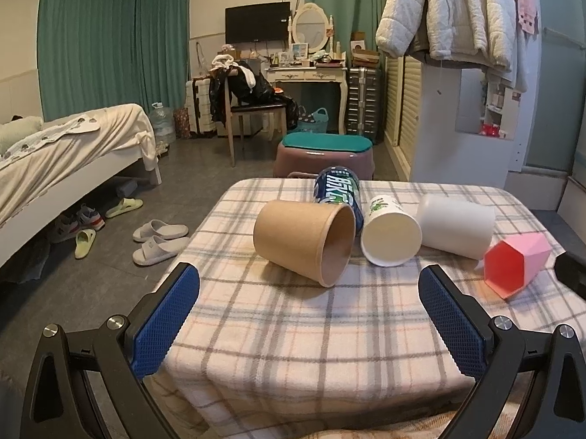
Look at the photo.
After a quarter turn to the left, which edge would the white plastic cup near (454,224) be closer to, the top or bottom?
Top.
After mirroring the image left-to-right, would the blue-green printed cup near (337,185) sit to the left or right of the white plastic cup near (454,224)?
Right.
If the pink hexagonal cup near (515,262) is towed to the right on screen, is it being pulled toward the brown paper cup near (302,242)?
No.
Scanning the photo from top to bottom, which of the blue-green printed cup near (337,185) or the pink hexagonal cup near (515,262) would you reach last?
The pink hexagonal cup.
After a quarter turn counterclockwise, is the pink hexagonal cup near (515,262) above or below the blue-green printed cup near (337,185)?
Above.
